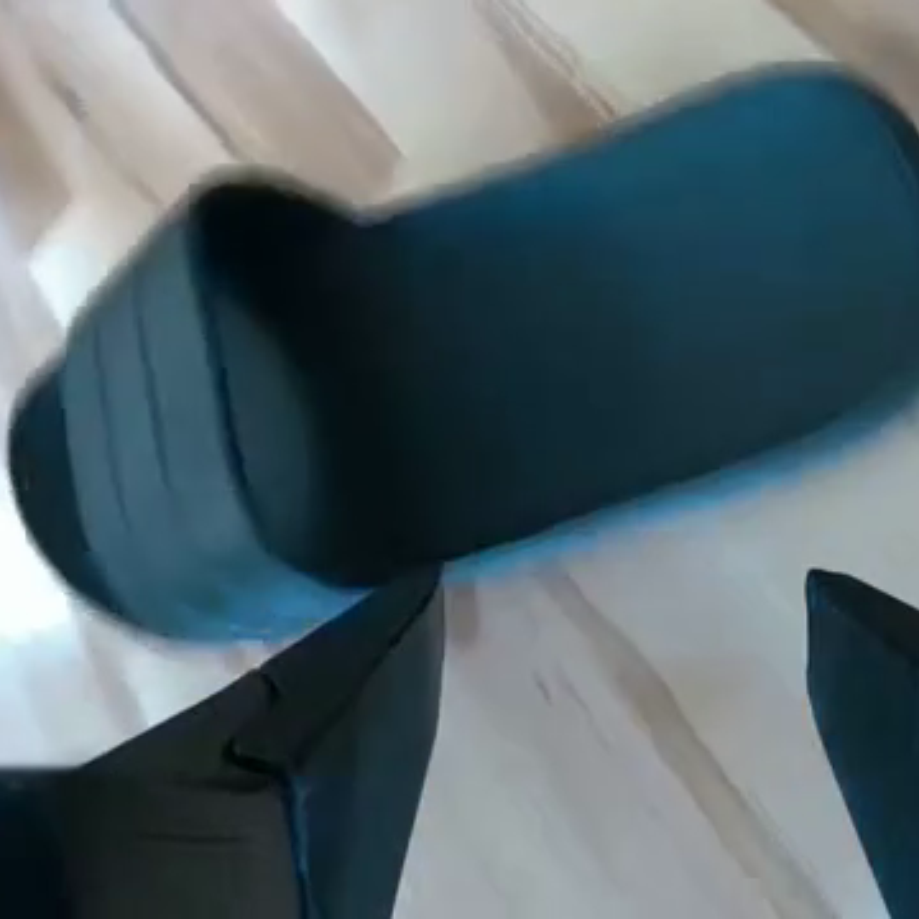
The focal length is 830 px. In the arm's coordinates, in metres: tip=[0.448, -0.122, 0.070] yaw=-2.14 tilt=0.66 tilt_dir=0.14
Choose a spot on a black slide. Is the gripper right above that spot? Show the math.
Black slide: at (348, 394)
Spot straight below the gripper: (773, 596)
Offset right in the picture: about -0.087 m
Offset up in the picture: about 0.047 m
Picture right, in the arm's axes = (cos(yaw), sin(yaw)) = (cos(-2.14), sin(-2.14)) = (-0.539, -0.842)
Picture up, in the arm's axes = (-sin(yaw), cos(yaw)) = (0.842, -0.539)
Move = offset right * picture right + offset up * picture up = -0.087 * (-0.539, -0.842) + 0.047 * (0.842, -0.539) = (0.086, 0.048) m
Target = tip + move = (0.448, -0.122) + (0.086, 0.048) = (0.534, -0.074) m
Length of the move = sqrt(0.086^2 + 0.048^2) = 0.098 m
Lined up (within 0.02 m)? 0.098 >= 0.02, so no
